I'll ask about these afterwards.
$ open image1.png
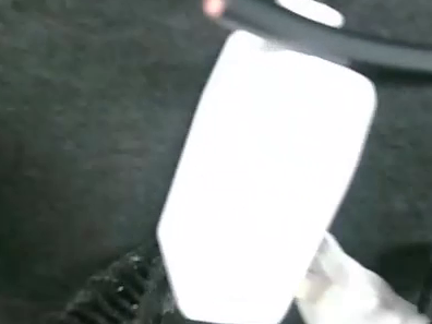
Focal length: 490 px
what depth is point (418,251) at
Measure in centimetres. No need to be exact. 13 centimetres.
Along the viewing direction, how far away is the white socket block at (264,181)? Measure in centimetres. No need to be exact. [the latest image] 10 centimetres.
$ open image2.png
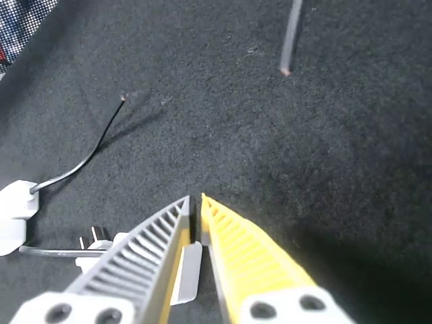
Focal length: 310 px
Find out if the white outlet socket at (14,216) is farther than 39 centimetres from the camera No.
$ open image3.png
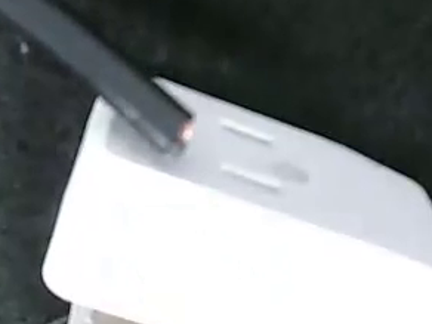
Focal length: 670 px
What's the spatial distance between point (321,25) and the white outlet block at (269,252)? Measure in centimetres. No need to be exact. 4 centimetres.
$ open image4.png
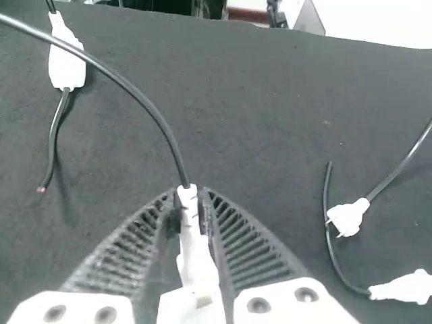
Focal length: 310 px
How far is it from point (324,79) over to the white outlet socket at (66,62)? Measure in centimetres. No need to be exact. 27 centimetres.
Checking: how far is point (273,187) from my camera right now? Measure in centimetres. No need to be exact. 26 centimetres.
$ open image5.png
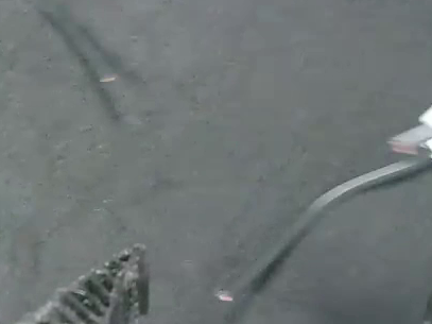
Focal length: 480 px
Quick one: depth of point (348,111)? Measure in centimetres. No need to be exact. 24 centimetres.
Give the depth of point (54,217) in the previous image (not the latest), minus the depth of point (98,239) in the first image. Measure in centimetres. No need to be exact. 10 centimetres.
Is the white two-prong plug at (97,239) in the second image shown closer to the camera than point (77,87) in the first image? No.
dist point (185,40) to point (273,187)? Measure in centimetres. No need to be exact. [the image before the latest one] 20 centimetres.
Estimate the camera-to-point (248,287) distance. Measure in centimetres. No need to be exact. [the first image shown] 11 centimetres.
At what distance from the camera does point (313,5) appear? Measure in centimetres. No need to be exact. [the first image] 10 centimetres.
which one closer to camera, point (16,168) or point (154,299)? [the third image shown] Point (154,299).
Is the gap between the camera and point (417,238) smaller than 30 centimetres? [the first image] Yes.
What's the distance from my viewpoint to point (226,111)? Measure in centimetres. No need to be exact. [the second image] 18 centimetres.
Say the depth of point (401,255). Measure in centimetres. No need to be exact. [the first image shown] 13 centimetres.
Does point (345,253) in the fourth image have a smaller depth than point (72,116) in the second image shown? Yes.
